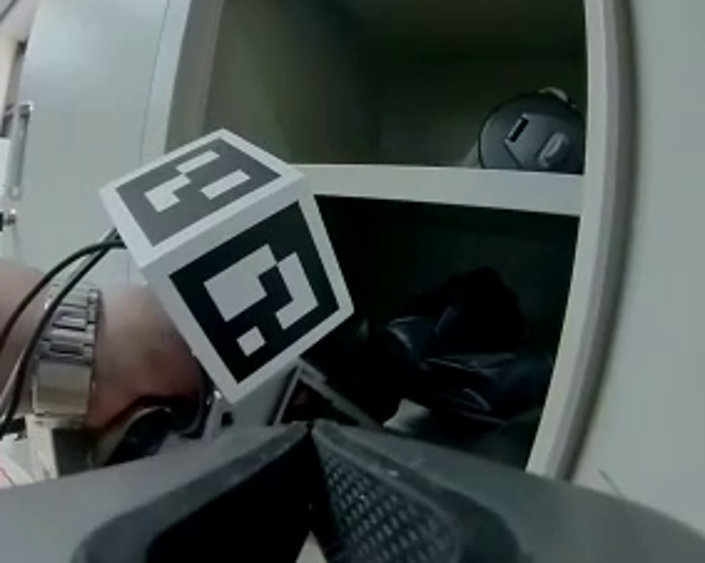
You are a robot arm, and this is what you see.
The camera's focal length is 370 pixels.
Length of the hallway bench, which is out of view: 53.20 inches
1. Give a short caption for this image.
Gripper facing open cabinet compartments
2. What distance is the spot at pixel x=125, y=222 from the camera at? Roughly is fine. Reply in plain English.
From where the picture was taken, the spot at pixel x=125, y=222 is about 12cm away.
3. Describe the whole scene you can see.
Gripper fingers at the bottom of the view point toward a pale cabinet with two open compartments. The upper one holds a dark rounded object and the lower one holds dark, crumpled-looking items. On the left are a cube with black and white markers and a person's wrist wearing a metal-banded watch.
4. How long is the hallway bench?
The hallway bench is 53.20 inches long.
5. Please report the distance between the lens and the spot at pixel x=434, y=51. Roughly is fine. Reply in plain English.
The distance between the lens and the spot at pixel x=434, y=51 is 48cm.
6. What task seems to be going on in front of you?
A gripper seems to be reaching toward an open cabinet, perhaps to fetch or put away an item.
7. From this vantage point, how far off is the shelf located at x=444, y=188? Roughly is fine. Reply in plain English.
The distance from the camera to the shelf located at x=444, y=188 comes out to 20cm.
